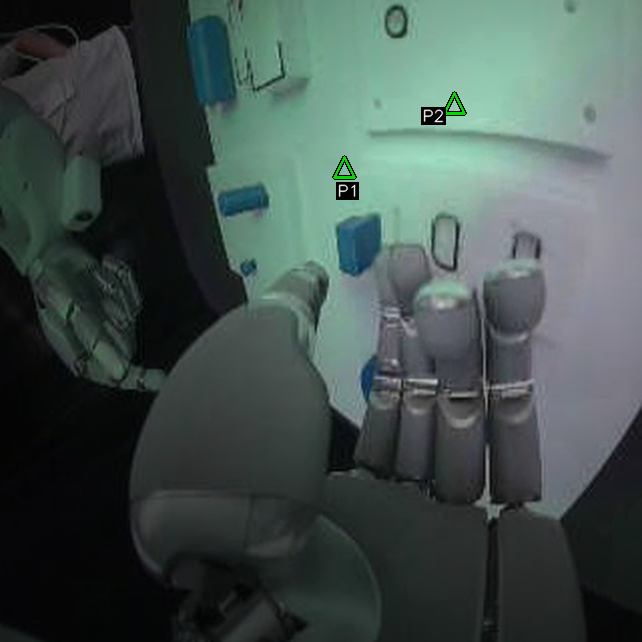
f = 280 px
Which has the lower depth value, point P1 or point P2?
Point P2.
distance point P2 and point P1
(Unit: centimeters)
7.6 cm.
